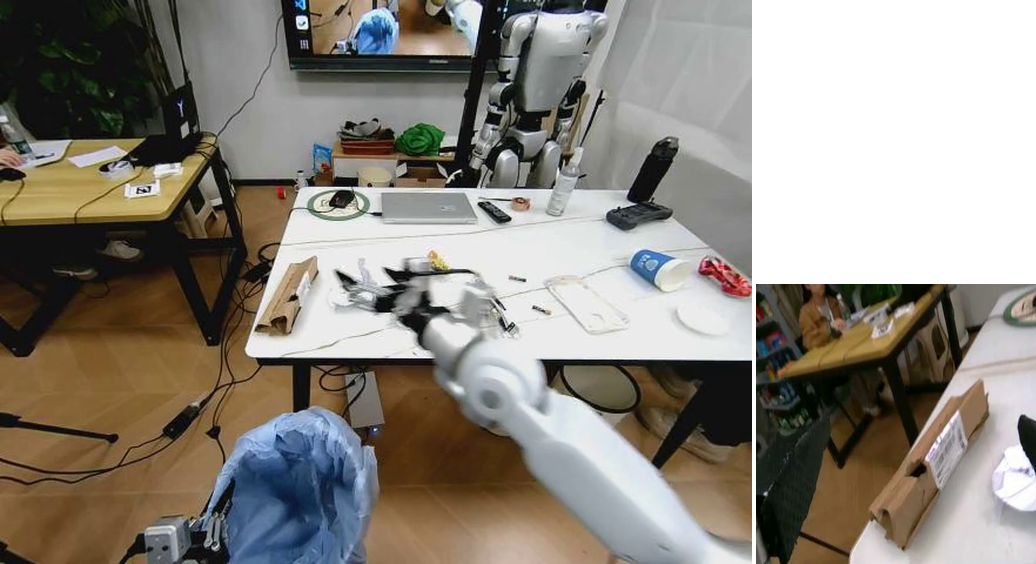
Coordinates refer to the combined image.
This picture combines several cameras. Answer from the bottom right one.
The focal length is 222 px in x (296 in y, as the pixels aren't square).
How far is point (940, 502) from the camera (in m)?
0.31
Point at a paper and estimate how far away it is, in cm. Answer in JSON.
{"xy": [1017, 481], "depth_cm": 25.1}
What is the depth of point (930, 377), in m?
2.10
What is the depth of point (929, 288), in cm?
143.6
